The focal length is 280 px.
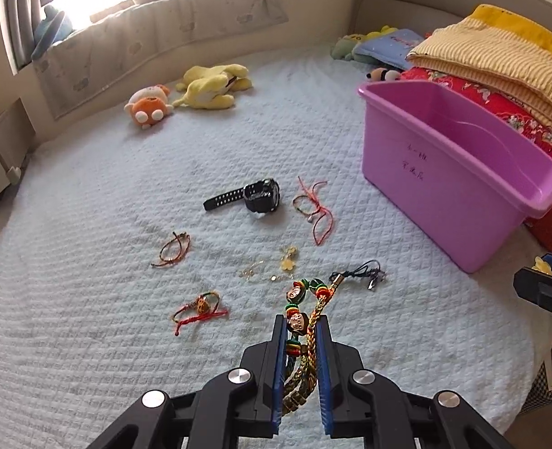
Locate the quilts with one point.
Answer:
(541, 87)

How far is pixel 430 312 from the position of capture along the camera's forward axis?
1.091ft

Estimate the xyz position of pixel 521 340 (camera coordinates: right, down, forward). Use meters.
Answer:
(0.375, 0.168, 0.271)

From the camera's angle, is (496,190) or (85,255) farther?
(85,255)

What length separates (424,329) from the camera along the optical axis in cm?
31.5

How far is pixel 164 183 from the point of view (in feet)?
1.809

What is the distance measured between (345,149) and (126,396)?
24.36 inches

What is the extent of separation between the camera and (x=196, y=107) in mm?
768

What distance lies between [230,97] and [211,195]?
1.354ft

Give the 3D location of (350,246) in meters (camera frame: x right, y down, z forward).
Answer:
(0.116, 0.033, 0.418)

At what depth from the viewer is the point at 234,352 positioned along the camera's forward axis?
31.6 cm

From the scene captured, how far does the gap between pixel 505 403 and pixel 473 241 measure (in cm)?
24.4

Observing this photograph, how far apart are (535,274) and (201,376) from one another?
0.347 metres

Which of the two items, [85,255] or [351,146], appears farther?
[351,146]

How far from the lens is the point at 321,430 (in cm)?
24.6

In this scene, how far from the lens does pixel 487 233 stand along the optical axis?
0.296 meters

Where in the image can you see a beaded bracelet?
(301,340)

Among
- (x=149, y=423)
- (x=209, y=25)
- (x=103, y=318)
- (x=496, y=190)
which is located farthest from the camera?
(x=209, y=25)

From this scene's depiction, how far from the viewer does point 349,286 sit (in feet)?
1.209
